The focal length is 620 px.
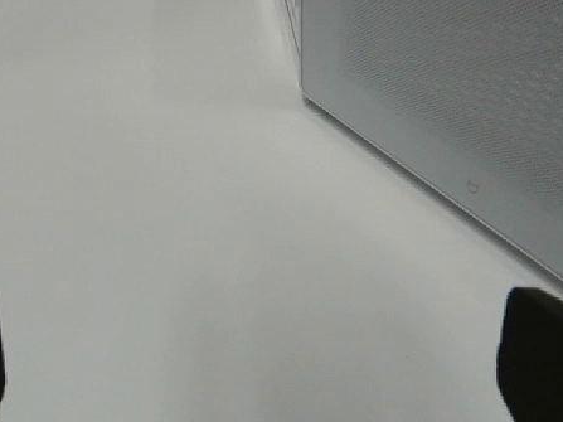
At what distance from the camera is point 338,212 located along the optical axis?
45.5cm

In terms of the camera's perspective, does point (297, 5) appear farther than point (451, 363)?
Yes

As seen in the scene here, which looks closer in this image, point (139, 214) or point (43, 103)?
point (139, 214)

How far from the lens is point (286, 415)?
364 mm

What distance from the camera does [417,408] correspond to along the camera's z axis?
14.38 inches

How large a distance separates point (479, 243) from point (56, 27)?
45.6cm

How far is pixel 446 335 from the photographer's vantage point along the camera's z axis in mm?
392

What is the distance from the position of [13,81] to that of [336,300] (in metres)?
0.369

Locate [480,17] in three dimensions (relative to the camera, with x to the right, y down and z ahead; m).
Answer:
(0.107, -0.104, 0.336)

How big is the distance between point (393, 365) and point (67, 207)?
0.261 metres

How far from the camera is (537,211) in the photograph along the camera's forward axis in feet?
1.276

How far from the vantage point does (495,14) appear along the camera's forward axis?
328mm

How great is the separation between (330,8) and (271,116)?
0.383 ft

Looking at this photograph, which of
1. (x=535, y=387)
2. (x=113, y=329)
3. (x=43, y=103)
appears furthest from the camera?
(x=43, y=103)

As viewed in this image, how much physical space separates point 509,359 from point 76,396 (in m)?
0.311

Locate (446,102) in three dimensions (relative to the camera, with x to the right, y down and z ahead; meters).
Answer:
(0.103, -0.068, 0.394)

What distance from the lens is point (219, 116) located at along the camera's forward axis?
0.523 m

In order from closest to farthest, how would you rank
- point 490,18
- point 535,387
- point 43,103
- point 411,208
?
1. point 535,387
2. point 490,18
3. point 411,208
4. point 43,103

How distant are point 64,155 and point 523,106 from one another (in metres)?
0.346

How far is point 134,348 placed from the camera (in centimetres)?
39.1

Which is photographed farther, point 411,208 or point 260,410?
point 411,208

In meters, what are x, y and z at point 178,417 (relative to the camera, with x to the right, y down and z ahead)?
(-0.059, 0.118, 0.364)

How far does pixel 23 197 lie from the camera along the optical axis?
47.4 centimetres
